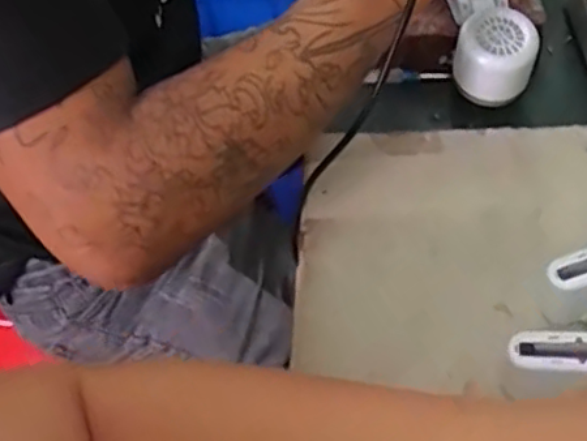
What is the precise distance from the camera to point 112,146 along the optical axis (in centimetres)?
41.4

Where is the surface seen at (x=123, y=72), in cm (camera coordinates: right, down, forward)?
(-9.3, -8.2, 43.0)

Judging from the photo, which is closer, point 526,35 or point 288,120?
point 288,120

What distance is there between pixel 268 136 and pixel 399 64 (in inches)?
8.09

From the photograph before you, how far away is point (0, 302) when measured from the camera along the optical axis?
72.3 centimetres

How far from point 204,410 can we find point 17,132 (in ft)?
0.584

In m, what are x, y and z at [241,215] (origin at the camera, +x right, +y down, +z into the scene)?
(-0.049, -0.006, 0.764)

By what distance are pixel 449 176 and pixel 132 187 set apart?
23.4 centimetres

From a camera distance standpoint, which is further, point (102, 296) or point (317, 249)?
point (102, 296)

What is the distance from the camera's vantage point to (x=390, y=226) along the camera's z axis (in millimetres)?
532

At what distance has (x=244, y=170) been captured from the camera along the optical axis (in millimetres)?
442

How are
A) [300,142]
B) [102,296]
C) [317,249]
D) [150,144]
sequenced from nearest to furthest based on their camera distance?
[150,144], [300,142], [317,249], [102,296]

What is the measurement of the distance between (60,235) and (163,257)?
57mm

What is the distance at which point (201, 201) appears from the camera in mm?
441

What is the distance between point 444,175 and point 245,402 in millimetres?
274

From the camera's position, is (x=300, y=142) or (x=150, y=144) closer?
(x=150, y=144)

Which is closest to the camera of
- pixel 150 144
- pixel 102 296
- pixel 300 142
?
pixel 150 144

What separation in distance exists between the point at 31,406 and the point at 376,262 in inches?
9.99

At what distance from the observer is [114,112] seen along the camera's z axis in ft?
1.356

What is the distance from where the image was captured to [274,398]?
32.9 cm

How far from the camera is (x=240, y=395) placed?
0.332 meters

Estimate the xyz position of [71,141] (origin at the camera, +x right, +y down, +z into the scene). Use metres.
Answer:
(-0.114, -0.041, 0.410)

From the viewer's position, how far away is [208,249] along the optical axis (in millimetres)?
708
